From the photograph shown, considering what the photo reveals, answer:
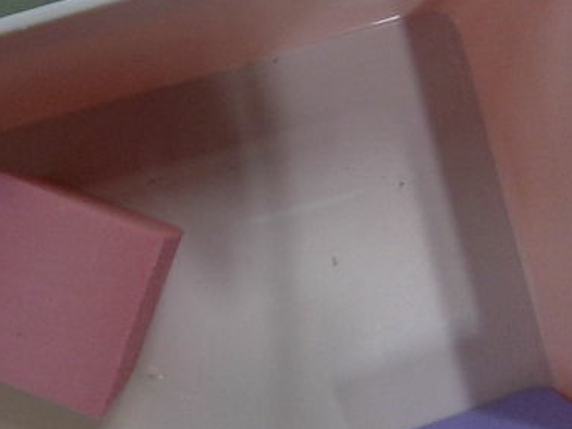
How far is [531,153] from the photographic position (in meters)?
0.258

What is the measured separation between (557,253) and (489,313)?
1.58 inches

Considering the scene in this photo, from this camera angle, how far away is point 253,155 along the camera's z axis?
0.282 meters

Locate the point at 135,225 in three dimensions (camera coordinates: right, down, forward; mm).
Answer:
(-48, 4, 223)

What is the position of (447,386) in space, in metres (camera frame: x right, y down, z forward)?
(0.062, 0.067, 0.288)

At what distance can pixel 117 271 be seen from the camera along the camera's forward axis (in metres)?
0.222

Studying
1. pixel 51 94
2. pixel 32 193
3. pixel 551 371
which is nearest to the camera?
pixel 32 193

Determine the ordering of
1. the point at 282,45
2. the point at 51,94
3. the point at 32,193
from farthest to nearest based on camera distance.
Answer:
the point at 282,45 > the point at 51,94 > the point at 32,193

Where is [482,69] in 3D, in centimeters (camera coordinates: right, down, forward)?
(7.4, -5.5, 27.6)

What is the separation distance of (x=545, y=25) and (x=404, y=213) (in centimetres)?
9.0

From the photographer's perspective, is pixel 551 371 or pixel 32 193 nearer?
pixel 32 193

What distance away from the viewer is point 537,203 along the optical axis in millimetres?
264

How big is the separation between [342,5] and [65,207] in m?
0.115

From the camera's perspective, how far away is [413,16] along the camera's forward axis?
28.3 centimetres

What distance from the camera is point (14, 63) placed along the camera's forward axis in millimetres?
203

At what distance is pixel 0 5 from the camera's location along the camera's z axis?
0.907 feet

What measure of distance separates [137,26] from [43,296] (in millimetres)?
90

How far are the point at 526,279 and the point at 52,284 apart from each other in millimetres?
180

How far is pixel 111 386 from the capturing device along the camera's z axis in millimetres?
223

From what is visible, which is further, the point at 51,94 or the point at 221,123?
the point at 221,123

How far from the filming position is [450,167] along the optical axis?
28.6cm

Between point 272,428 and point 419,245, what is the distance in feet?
0.304

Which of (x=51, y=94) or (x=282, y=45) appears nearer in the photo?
(x=51, y=94)
